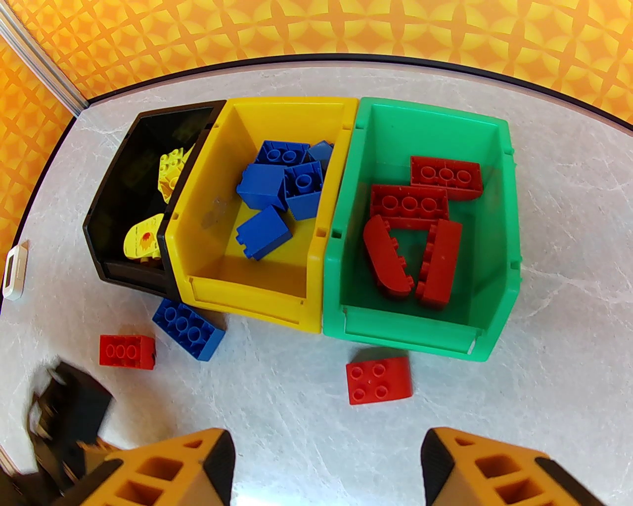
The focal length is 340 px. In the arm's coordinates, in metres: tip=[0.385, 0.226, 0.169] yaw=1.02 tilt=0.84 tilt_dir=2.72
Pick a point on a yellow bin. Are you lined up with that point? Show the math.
Yellow bin: at (203, 246)
Where the gripper would land if it went straight down: (352, 406)
Error right in the picture ≈ -0.116 m
Error up in the picture ≈ 0.125 m
Picture right, in the arm's axes = (cos(yaw), sin(yaw)) = (cos(1.02), sin(1.02)) = (0.523, 0.852)
Picture up, in the arm's axes = (-sin(yaw), cos(yaw)) = (-0.852, 0.523)
Move = error right · picture right + error up · picture up = -0.116 · (0.523, 0.852) + 0.125 · (-0.852, 0.523) = (-0.167, -0.033) m
New position = tip + move = (0.385, 0.226) + (-0.167, -0.033) = (0.218, 0.193) m
Length of the move = √((-0.167)² + (-0.033)²) = 0.170 m
Lined up (within 0.02 m)? 0.170 ≥ 0.02, so no
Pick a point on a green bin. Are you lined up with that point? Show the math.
Green bin: at (392, 130)
Where the gripper would land if it went straight down: (352, 406)
Error right in the picture ≈ 0.045 m
Error up in the picture ≈ 0.210 m
Picture right, in the arm's axes = (cos(yaw), sin(yaw)) = (cos(1.02), sin(1.02)) = (0.523, 0.852)
Picture up, in the arm's axes = (-sin(yaw), cos(yaw)) = (-0.852, 0.523)
Move = error right · picture right + error up · picture up = 0.045 · (0.523, 0.852) + 0.210 · (-0.852, 0.523) = (-0.155, 0.148) m
New position = tip + move = (0.385, 0.226) + (-0.155, 0.148) = (0.230, 0.374) m
Length of the move = √((-0.155)² + 0.148²) = 0.214 m
Lined up (within 0.02 m)? 0.214 ≥ 0.02, so no
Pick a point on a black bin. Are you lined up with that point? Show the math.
Black bin: at (128, 197)
Where the gripper would land if it went straight down: (352, 406)
Error right in the picture ≈ -0.224 m
Error up in the picture ≈ 0.195 m
Picture right, in the arm's axes = (cos(yaw), sin(yaw)) = (cos(1.02), sin(1.02)) = (0.523, 0.852)
Picture up, in the arm's axes = (-sin(yaw), cos(yaw)) = (-0.852, 0.523)
Move = error right · picture right + error up · picture up = -0.224 · (0.523, 0.852) + 0.195 · (-0.852, 0.523) = (-0.283, -0.089) m
New position = tip + move = (0.385, 0.226) + (-0.283, -0.089) = (0.102, 0.137) m
Length of the move = √((-0.283)² + (-0.089)²) = 0.297 m
Lined up (within 0.02 m)? 0.297 ≥ 0.02, so no
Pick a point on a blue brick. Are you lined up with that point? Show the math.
Blue brick: at (179, 320)
Where the gripper would land if it went straight down: (352, 406)
Error right in the picture ≈ -0.145 m
Error up in the picture ≈ 0.068 m
Picture right, in the arm's axes = (cos(yaw), sin(yaw)) = (cos(1.02), sin(1.02)) = (0.523, 0.852)
Picture up, in the arm's axes = (-sin(yaw), cos(yaw)) = (-0.852, 0.523)
Move = error right · picture right + error up · picture up = -0.145 · (0.523, 0.852) + 0.068 · (-0.852, 0.523) = (-0.134, -0.088) m
New position = tip + move = (0.385, 0.226) + (-0.134, -0.088) = (0.251, 0.138) m
Length of the move = √((-0.134)² + (-0.088)²) = 0.160 m
Lined up (within 0.02 m)? 0.160 ≥ 0.02, so no
